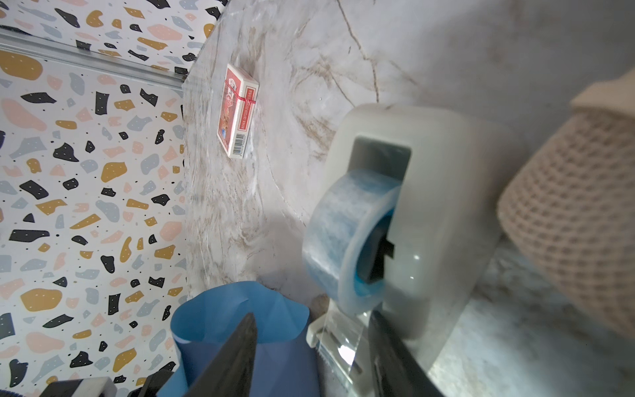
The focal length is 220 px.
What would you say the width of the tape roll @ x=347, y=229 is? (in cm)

around 2.5 cm

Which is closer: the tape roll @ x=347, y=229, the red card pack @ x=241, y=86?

the tape roll

